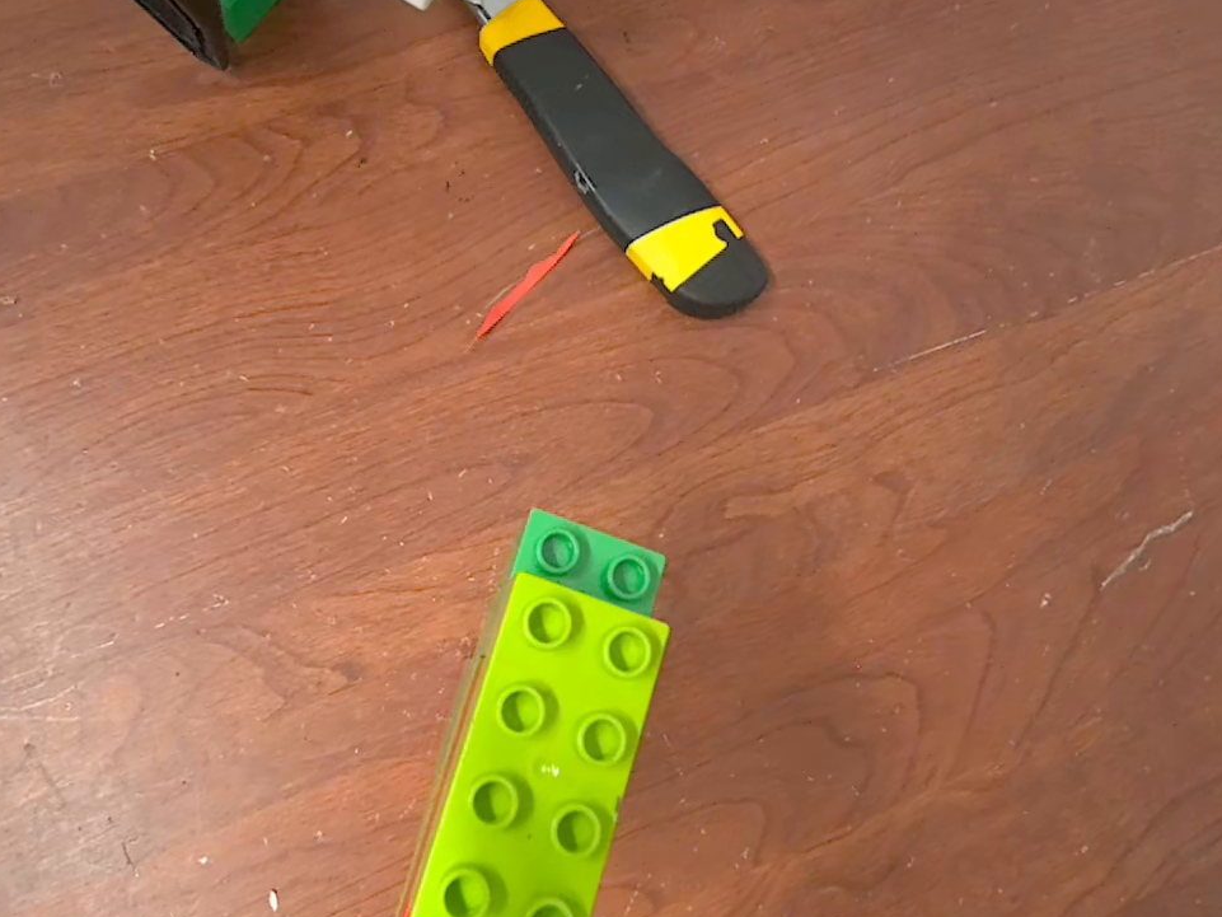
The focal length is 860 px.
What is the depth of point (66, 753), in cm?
29.3
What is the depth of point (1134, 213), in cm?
36.5
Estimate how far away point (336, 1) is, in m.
0.331
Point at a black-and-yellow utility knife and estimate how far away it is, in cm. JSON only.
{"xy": [683, 241], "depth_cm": 32.2}
